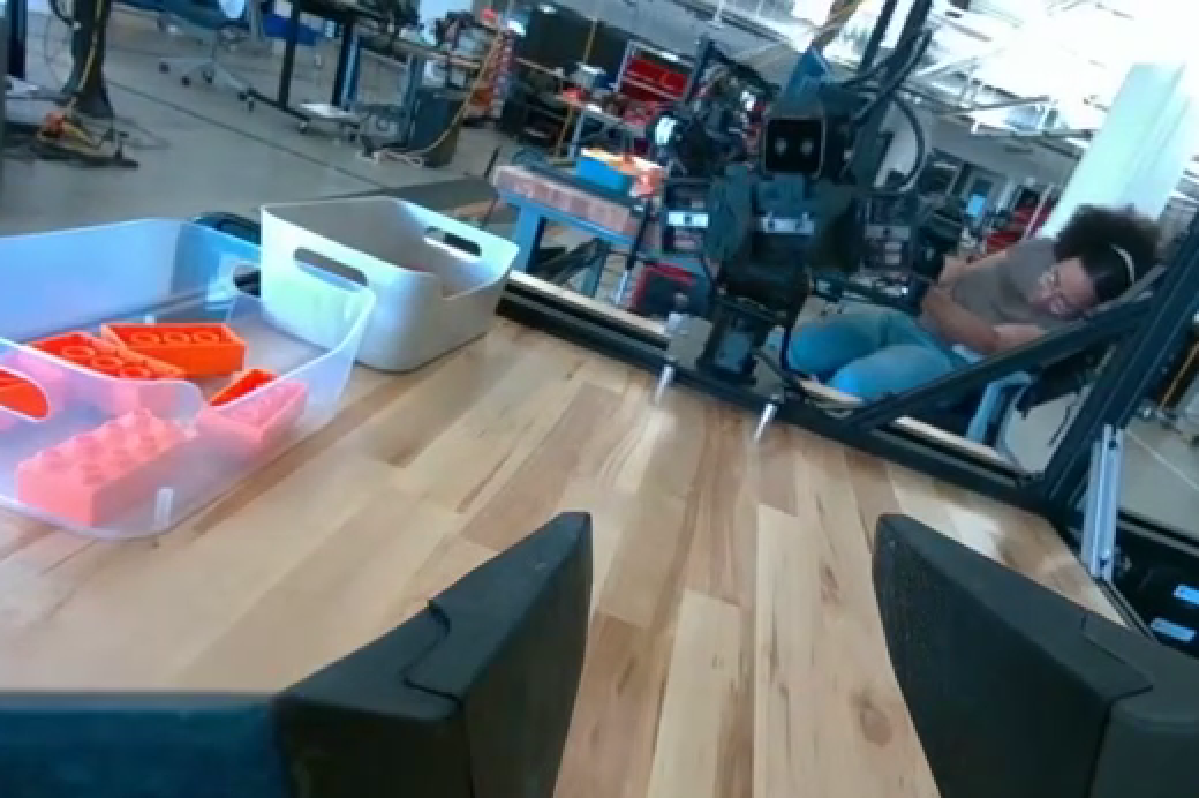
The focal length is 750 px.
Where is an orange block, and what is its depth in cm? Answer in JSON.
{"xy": [91, 476], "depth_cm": 30.0}
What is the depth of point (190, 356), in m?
0.430
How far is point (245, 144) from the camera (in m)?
4.290
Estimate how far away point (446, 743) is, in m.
0.051
